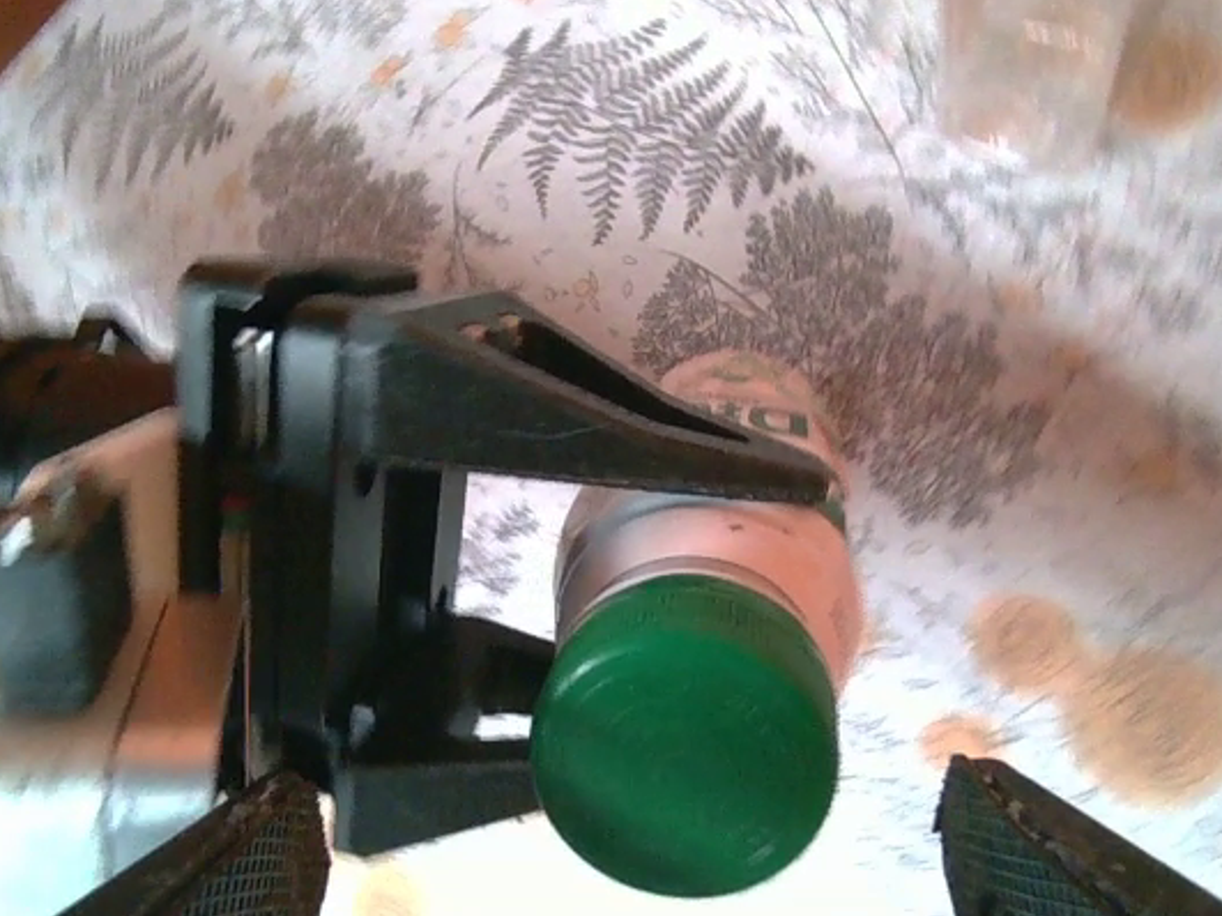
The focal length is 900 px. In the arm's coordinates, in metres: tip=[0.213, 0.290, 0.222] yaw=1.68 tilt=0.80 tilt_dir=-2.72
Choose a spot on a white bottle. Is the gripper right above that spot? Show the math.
White bottle: at (709, 611)
Spot straight below the gripper: (672, 803)
Error right in the picture ≈ 0.006 m
Error up in the picture ≈ 0.022 m
Picture right, in the arm's axes = (cos(yaw), sin(yaw)) = (cos(1.68), sin(1.68)) = (-0.109, 0.994)
Picture up, in the arm's axes = (-sin(yaw), cos(yaw)) = (-0.994, -0.109)
Move = error right * picture right + error up * picture up = 0.006 * (-0.109, 0.994) + 0.022 * (-0.994, -0.109) = (-0.023, 0.004) m
New position = tip + move = (0.213, 0.290) + (-0.023, 0.004) = (0.190, 0.294) m
Length of the move = sqrt((-0.023)^2 + 0.004^2) = 0.023 m
Lined up (within 0.02 m)? 0.023 >= 0.02, so no
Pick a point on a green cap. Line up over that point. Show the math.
Green cap: at (684, 719)
Spot straight below the gripper: (672, 803)
Error right in the picture ≈ 0.003 m
Error up in the picture ≈ 0.010 m
Picture right, in the arm's axes = (cos(yaw), sin(yaw)) = (cos(1.68), sin(1.68)) = (-0.109, 0.994)
Picture up, in the arm's axes = (-sin(yaw), cos(yaw)) = (-0.994, -0.109)
Move = error right * picture right + error up * picture up = 0.003 * (-0.109, 0.994) + 0.010 * (-0.994, -0.109) = (-0.010, 0.002) m
New position = tip + move = (0.213, 0.290) + (-0.010, 0.002) = (0.203, 0.292) m
Length of the move = sqrt((-0.010)^2 + 0.002^2) = 0.010 m
Lined up before moving (within 0.02 m)? 0.010 < 0.02, so yes
